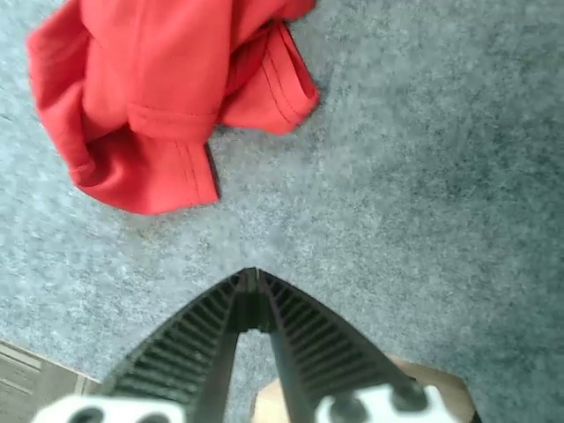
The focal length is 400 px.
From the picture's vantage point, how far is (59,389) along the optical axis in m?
1.092

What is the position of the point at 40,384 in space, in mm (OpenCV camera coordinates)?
(-660, 475, 1096)

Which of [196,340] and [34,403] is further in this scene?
[34,403]

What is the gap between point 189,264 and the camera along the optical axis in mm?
263

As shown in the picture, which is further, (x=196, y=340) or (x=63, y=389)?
(x=63, y=389)

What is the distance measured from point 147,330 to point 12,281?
0.357 feet

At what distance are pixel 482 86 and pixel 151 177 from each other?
0.670ft

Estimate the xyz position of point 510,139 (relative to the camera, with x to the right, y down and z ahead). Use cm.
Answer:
(12.8, -4.0, 22.2)

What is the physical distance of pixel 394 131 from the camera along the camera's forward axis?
23.2 centimetres

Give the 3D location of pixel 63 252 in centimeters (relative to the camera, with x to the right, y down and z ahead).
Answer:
(-15.2, 2.8, 28.0)

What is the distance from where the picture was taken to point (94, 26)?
0.202 metres

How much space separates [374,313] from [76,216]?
8.25 inches

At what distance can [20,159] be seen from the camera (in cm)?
28.0

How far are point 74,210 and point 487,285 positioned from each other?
0.880ft

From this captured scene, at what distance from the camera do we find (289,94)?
221 mm

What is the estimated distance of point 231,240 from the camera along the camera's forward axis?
0.256m

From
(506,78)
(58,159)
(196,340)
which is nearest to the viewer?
(196,340)

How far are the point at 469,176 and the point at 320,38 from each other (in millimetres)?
118

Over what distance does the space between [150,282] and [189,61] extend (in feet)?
0.485

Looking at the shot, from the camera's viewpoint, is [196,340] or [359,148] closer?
[196,340]

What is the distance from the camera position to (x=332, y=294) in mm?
243

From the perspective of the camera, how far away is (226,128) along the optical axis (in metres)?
0.251

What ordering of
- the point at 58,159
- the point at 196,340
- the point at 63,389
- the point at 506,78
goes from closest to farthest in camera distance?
the point at 196,340
the point at 506,78
the point at 58,159
the point at 63,389
